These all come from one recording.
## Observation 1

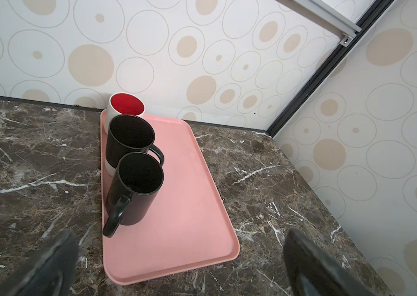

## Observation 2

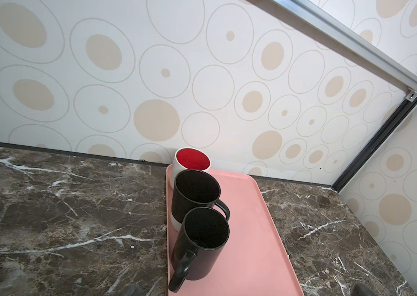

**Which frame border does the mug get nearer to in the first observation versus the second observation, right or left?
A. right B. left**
B.

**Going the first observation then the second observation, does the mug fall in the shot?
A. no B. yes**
B.

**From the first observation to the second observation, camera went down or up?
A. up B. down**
A.

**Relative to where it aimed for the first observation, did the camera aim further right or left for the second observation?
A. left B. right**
A.

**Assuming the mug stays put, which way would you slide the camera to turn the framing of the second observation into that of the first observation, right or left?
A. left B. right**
B.

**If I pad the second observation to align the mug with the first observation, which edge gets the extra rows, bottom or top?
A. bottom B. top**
A.

